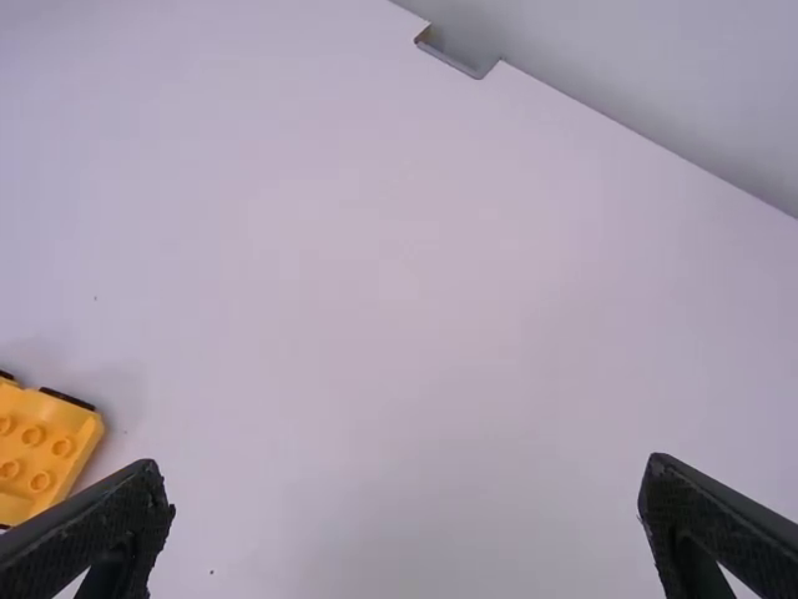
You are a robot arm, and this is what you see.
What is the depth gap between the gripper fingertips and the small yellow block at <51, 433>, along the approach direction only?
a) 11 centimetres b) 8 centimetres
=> a
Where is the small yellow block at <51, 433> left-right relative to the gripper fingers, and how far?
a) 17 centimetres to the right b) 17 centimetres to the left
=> b
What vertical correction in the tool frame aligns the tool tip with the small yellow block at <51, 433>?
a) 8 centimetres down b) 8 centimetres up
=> a
